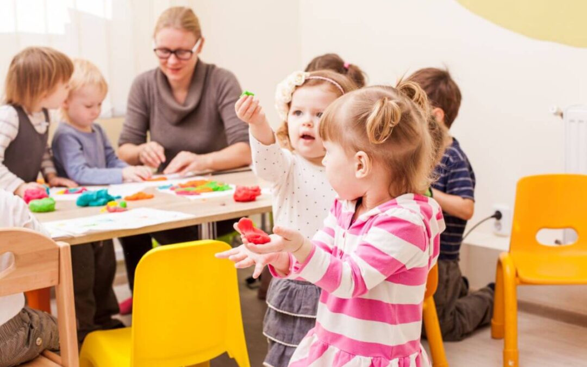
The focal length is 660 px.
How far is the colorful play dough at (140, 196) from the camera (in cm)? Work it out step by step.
Opposite edges: (123, 198), (153, 195)
Physical size: about 10.9 cm
Size in pixels = sqrt((153 - 123)^2 + (198 - 195)^2) = 30 px
Depth = focal length * physical size / size in pixels = 660 * 10.9 / 30 = 239.8 cm
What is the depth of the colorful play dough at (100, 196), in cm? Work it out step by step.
Opposite edges: (75, 203), (120, 197)
Physical size: about 15.6 cm
Size in pixels = sqrt((120 - 75)^2 + (203 - 197)^2) = 45 px
Depth = focal length * physical size / size in pixels = 660 * 15.6 / 45 = 228.8 cm
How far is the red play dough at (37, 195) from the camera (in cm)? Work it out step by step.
Opposite edges: (22, 198), (46, 191)
Physical size: about 8.7 cm
Size in pixels = sqrt((46 - 22)^2 + (198 - 191)^2) = 25 px
Depth = focal length * physical size / size in pixels = 660 * 8.7 / 25 = 229.7 cm
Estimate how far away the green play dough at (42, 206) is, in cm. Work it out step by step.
Opposite edges: (28, 207), (55, 203)
Physical size: about 9.1 cm
Size in pixels = sqrt((55 - 28)^2 + (207 - 203)^2) = 27 px
Depth = focal length * physical size / size in pixels = 660 * 9.1 / 27 = 222.4 cm
